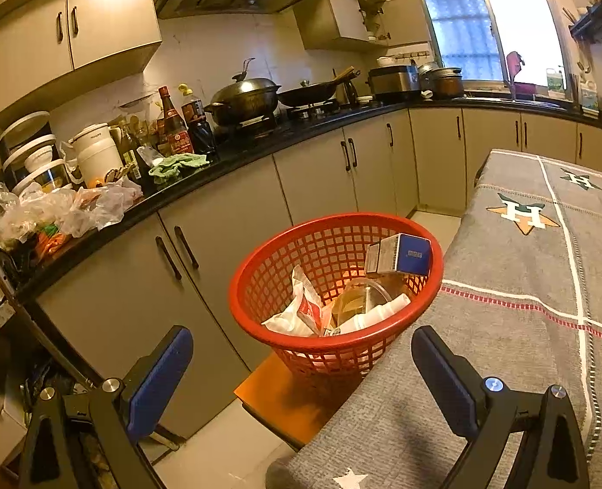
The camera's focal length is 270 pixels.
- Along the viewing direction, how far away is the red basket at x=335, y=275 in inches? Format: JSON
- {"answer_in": 14.2}
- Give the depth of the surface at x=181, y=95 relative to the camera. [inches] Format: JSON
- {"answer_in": 29.8}
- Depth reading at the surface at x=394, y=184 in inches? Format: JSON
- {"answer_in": 55.3}
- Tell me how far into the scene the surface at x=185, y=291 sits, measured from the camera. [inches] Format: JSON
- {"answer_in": 26.0}
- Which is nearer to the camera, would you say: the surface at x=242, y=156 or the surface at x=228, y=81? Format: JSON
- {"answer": "surface at x=242, y=156"}
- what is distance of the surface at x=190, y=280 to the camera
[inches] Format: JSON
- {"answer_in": 26.2}
